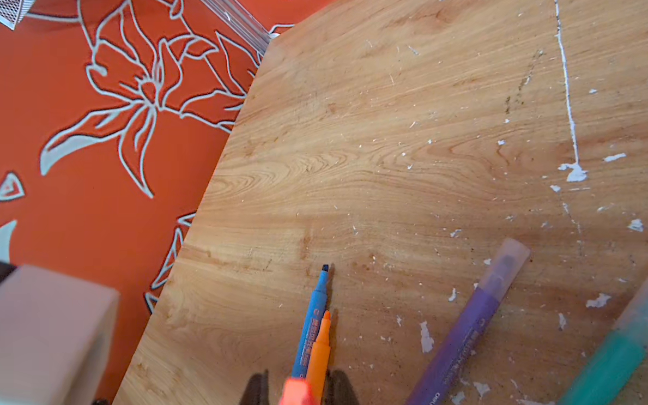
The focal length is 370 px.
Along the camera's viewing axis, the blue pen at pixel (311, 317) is 13 inches out.
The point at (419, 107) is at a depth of 15 inches.
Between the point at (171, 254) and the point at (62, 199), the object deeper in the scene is the point at (171, 254).
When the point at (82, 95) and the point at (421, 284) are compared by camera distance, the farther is the point at (82, 95).
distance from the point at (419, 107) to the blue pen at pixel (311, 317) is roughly 9 inches
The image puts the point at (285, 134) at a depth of 21 inches.
